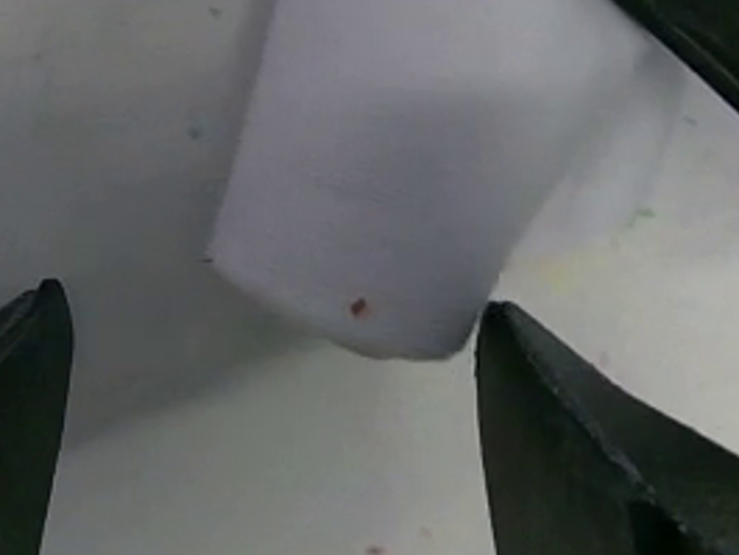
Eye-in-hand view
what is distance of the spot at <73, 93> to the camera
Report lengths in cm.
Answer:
The camera is 14.2 cm from the spot at <73, 93>.
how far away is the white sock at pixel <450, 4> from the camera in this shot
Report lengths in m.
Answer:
Its depth is about 0.134 m.
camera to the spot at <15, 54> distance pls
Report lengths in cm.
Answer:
Roughly 13.6 cm.
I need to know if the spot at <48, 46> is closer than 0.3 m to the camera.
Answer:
Yes
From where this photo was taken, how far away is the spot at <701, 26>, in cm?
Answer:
I'd estimate 13.8 cm.
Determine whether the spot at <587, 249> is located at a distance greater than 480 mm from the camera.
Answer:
No
